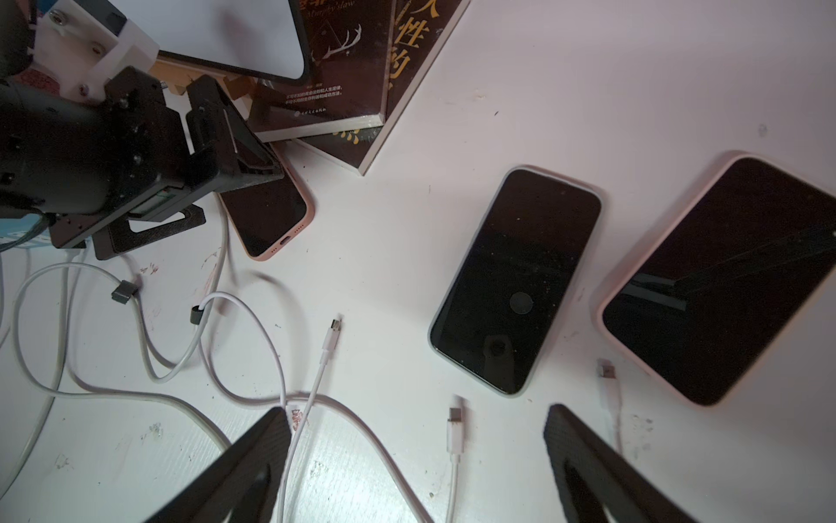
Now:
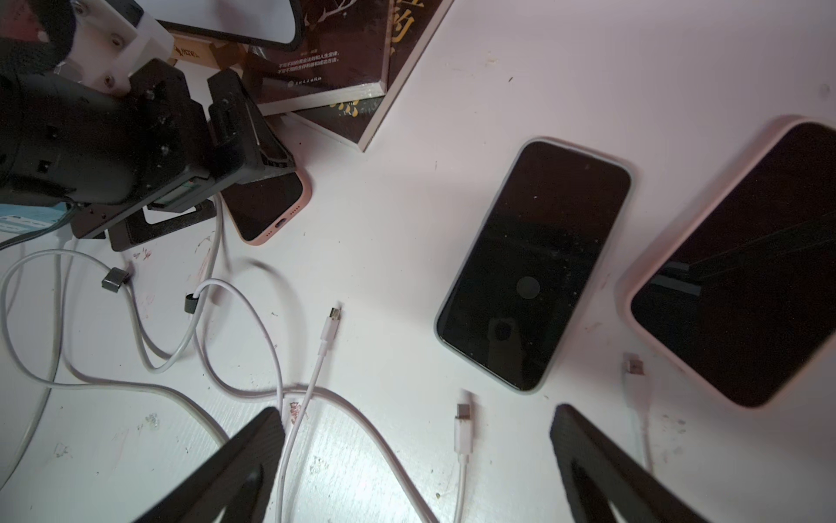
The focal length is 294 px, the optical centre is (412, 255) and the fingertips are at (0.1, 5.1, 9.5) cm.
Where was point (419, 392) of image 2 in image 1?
[414, 397]
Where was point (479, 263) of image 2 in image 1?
[469, 277]
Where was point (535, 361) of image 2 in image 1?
[520, 367]
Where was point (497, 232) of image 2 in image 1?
[485, 249]
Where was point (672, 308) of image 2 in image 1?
[640, 319]
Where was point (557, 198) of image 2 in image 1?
[538, 219]
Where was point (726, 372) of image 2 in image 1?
[684, 375]
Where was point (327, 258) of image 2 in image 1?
[329, 273]
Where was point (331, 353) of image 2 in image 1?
[332, 362]
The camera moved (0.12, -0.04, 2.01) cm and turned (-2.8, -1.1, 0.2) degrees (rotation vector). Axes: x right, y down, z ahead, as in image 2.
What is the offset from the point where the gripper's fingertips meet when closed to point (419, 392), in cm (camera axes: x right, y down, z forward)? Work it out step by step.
Same point in image 1: (414, 397)
Lens distortion: small, but non-square pixels can throw off triangulation
Estimated depth ≈ 19.9 cm
Right of the camera ≈ 0.5 cm
Down from the camera ≈ 8.6 cm
From the fingertips = (right, down, depth) - fingertips = (0.5, 8.6, 19.9) - (0.1, 5.1, 9.5) = (0.4, 3.5, 10.4) cm
Would closing now pinch that exact spot? no
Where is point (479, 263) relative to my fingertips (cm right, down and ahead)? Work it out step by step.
Same point in image 1: (469, 277)
Lens distortion: small
Corrected for the turn = (469, 277) rotated by (2.8, 1.1, -0.2) degrees = (475, 262)
Parallax in x = 475 - 479 = -4 px, too small to triangulate
Estimated depth ≈ 20.1 cm
Right of the camera = (x - centre x) · depth / focal length = (479 - 412) · 20.1 / 294 = 4.6 cm
Down from the camera = (y - centre y) · depth / focal length = (263 - 255) · 20.1 / 294 = 0.5 cm
From the fingertips = (right, down, depth) - fingertips = (4.6, 0.5, 20.1) - (0.1, 5.1, 9.5) = (4.5, -4.6, 10.6) cm
Would closing now pinch that exact spot? no
